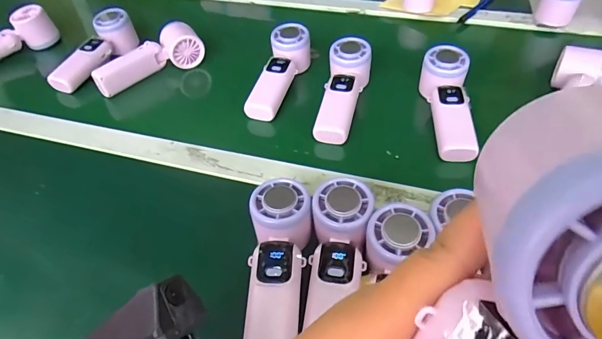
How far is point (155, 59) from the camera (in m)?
0.595
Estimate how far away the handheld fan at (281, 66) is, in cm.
57.3
